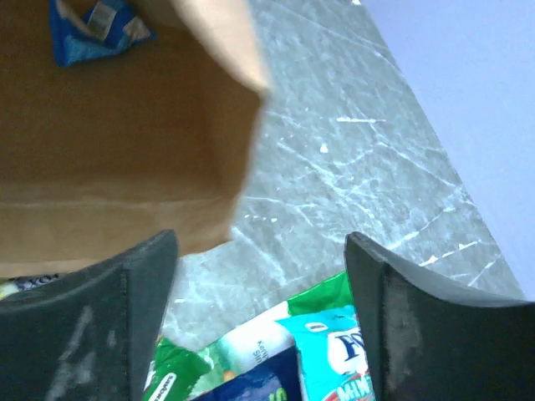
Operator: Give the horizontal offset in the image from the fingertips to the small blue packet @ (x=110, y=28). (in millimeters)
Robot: 165 millimetres left.
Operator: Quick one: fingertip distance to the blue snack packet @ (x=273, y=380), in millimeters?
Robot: 137 millimetres.
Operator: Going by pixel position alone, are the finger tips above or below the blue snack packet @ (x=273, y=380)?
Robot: Above.
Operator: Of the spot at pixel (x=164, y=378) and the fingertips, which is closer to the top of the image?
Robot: The fingertips.
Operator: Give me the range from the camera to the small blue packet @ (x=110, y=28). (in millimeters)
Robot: 334 millimetres.
